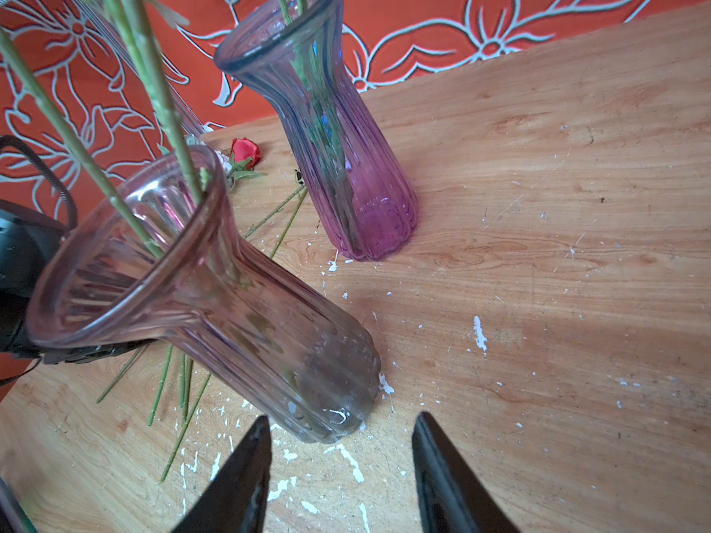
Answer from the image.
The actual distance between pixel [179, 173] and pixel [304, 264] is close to 23.5 cm.
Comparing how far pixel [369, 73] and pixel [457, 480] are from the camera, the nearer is pixel [457, 480].
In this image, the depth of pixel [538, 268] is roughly 27.1 cm.
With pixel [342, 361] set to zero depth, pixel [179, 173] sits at -6.0 cm.
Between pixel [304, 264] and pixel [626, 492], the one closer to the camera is pixel [626, 492].
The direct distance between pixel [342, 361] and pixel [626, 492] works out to 18.2 cm.
